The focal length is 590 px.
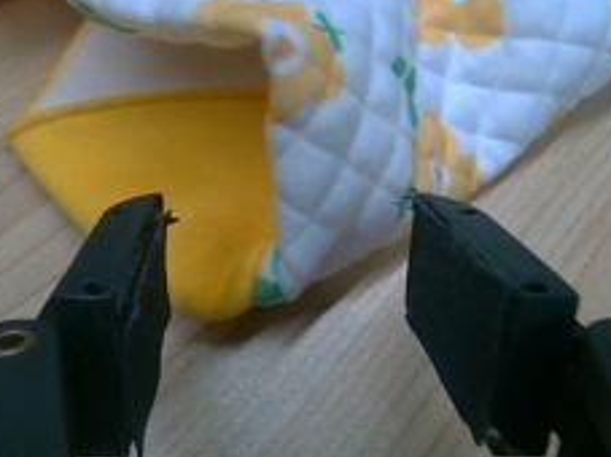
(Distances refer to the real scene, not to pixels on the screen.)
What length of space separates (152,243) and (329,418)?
0.05m

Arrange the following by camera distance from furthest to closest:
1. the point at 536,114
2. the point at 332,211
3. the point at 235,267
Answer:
1. the point at 536,114
2. the point at 235,267
3. the point at 332,211

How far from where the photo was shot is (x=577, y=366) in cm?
7.3

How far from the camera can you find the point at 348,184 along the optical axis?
9.1 cm

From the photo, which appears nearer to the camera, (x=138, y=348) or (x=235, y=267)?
(x=138, y=348)

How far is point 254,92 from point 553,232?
0.247ft

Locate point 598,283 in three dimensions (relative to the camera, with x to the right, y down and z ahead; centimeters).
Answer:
(6.2, 1.2, 13.4)

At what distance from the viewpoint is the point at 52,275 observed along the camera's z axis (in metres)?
0.12

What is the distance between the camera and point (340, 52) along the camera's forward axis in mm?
86

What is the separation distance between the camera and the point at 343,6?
0.289 ft

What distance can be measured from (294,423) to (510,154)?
7.7 centimetres

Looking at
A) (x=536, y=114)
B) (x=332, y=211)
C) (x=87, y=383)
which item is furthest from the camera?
(x=536, y=114)

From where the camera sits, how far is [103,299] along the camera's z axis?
0.07m

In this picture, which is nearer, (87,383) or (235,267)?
(87,383)

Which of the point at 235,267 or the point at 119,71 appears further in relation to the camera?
the point at 119,71

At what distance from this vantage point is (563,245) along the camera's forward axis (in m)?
0.14

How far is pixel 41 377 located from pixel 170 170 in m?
0.07

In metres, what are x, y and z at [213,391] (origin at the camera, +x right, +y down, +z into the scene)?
(-0.019, 0.033, 0.117)

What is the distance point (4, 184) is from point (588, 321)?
5.32 inches

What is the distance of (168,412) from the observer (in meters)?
0.12

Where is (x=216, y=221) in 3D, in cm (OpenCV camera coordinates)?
(-1.7, -0.1, 11.0)

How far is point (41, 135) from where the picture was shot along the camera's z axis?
13.3cm

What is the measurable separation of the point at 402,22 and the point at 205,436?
8.4 centimetres
